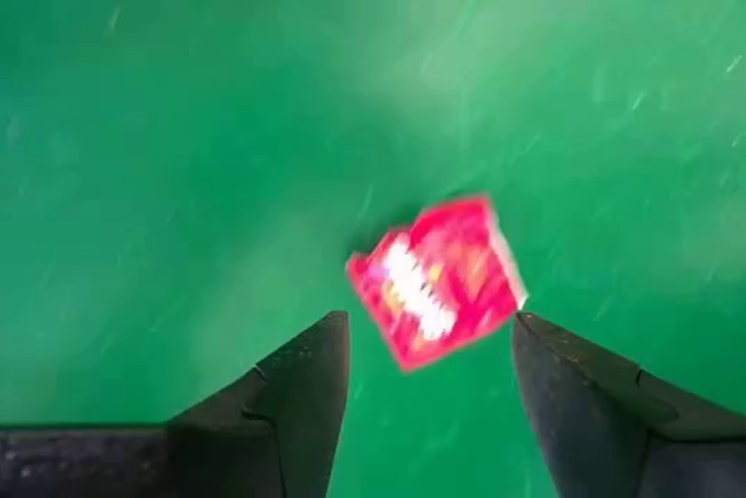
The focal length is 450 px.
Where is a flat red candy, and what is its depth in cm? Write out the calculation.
Pixel: (438, 281)
Endpoints: (371, 316), (508, 246)
Size in pixels = √((508 - 371)² + (316 - 246)²) = 154 px
Physical size ≈ 7.7 cm
Distance = focal length × physical size / size in pixels = 450 × 7.7 / 154 = 22.5 cm
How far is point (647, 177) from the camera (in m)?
0.23
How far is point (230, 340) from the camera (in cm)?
21.3
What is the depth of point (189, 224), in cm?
19.1
